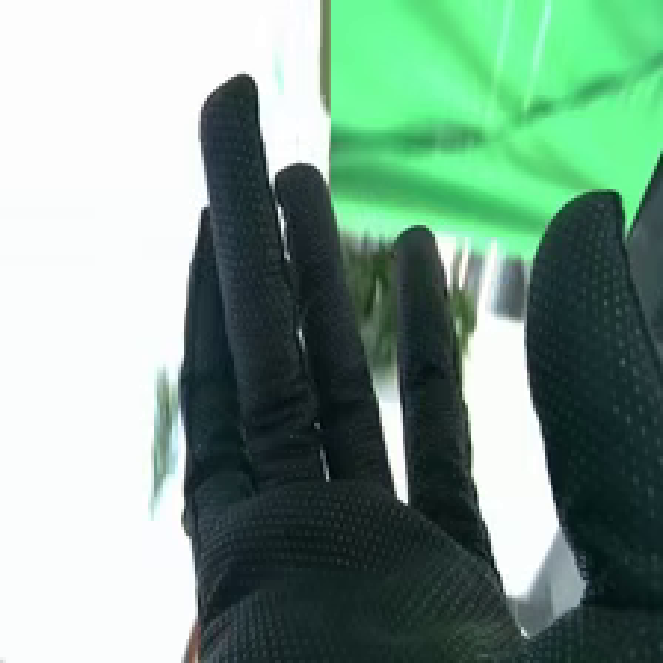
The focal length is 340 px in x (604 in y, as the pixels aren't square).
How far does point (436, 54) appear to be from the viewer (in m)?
1.284

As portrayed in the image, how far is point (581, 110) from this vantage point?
3.957 feet

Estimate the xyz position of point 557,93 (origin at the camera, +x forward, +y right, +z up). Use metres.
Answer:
(1.210, 0.815, 0.485)

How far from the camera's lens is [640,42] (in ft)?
3.591

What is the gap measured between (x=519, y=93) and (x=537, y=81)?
0.059 m

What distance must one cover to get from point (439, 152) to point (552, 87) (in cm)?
40.7

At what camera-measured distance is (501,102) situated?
1.268 meters

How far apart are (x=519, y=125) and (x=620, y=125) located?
32.6cm

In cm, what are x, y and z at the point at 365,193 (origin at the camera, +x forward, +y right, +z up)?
(152.6, 14.0, 34.7)

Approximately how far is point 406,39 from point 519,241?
67.2cm

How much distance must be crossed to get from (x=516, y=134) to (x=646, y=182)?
0.467 metres

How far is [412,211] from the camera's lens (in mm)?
1485

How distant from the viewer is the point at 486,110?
1290 mm

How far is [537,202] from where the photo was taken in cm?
135.6

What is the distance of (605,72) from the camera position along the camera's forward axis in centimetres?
114.8

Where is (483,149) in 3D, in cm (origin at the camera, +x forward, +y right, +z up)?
(133.5, 59.8, 40.6)

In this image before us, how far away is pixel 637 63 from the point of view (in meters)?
1.114

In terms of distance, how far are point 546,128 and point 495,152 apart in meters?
0.177
